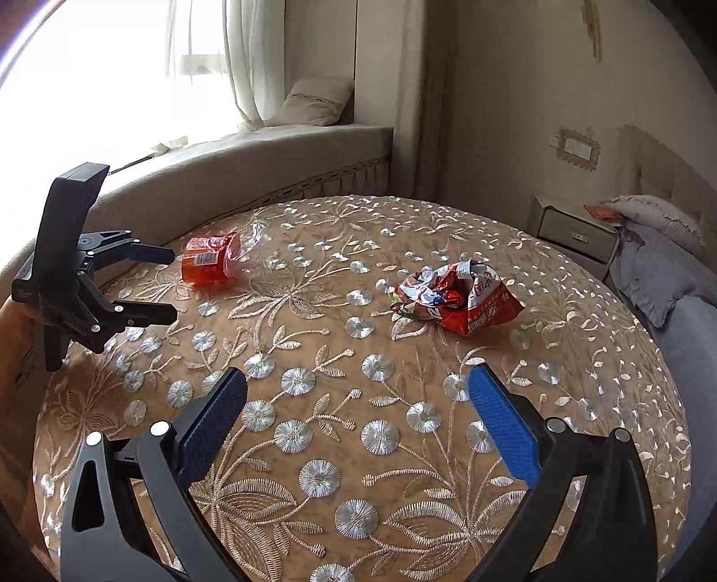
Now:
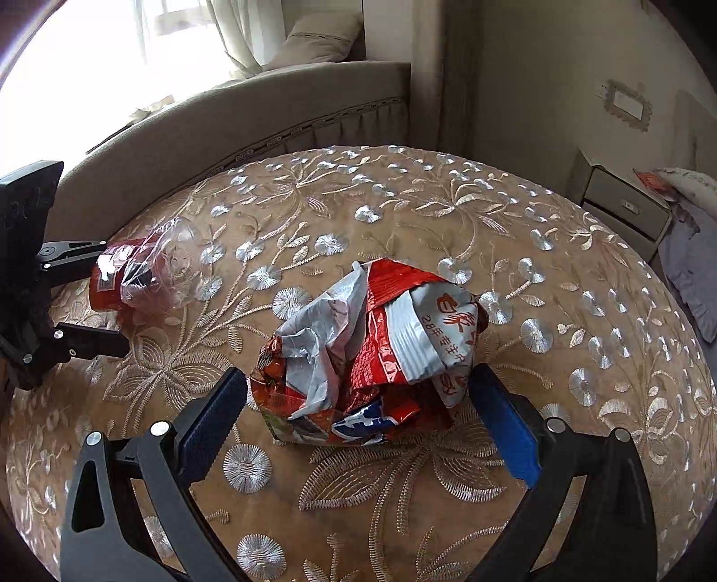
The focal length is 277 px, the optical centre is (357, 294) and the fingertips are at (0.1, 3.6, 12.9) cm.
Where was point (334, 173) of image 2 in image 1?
[360, 211]
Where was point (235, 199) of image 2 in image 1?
[295, 221]
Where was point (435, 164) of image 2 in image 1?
[421, 208]
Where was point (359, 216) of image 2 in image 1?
[383, 233]
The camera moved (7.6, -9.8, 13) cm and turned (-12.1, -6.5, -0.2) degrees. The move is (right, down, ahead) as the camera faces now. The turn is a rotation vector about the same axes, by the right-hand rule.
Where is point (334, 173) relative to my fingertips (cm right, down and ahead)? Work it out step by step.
In image 1: (360, 211)
Lens distortion: small
Without the rotation = (360, 211) rotated by (12.1, 6.5, 0.2) degrees = (394, 141)
Parallax in x = 394 - 334 = 60 px
Pixels from centre = 394 - 357 = 37 px
Depth = (focal length · move right - pixels from centre · move ahead) / parallax = (277 · 7.6 - 37 · 13) / 60 = (2105.2 - 481) / 60 = 1624.2 / 60 = 27.1 cm
Right of the camera ≈ -2.4 cm
Down from the camera ≈ -12.7 cm
Offset = (right, down, depth) - fingertips = (-2.4, -12.7, 27.1) - (0.1, 3.6, 12.9) = (-2.5, -16.3, 14.2) cm
Would the fingertips close on that exact spot? no
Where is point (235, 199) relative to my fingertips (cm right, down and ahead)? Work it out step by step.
In image 1: (295, 221)
Lens distortion: too large to triangulate
Estimated depth ≈ 24.9 cm
Right of the camera ≈ -12.3 cm
Down from the camera ≈ -9.6 cm
Offset = (right, down, depth) - fingertips = (-12.3, -9.6, 24.9) - (0.1, 3.6, 12.9) = (-12.4, -13.2, 12.0) cm
Would the fingertips close on that exact spot? no
